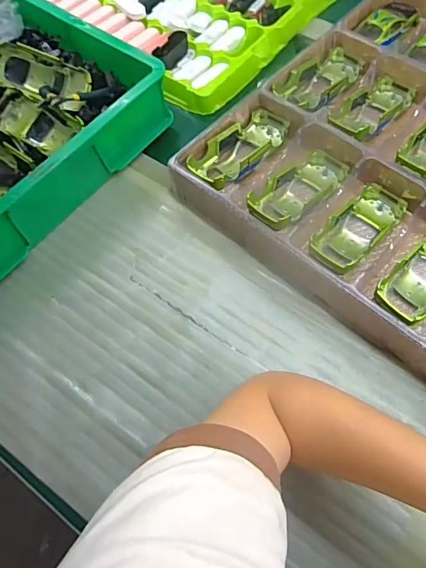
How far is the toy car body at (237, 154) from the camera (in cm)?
49.7
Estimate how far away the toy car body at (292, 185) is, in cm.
47.6
